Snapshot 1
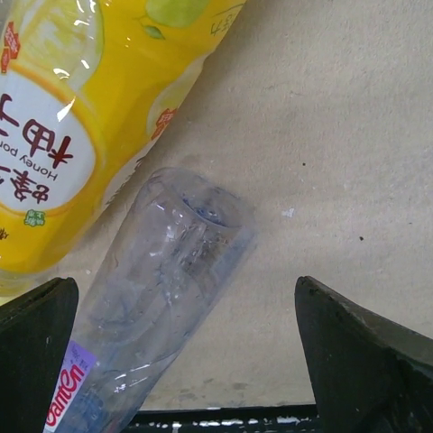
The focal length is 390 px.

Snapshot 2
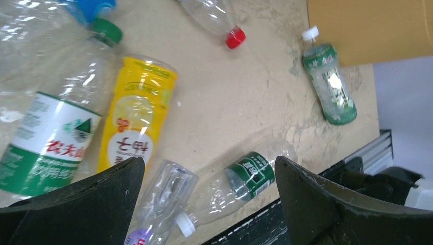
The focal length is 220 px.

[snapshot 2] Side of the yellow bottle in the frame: left.
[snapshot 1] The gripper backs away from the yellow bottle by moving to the right.
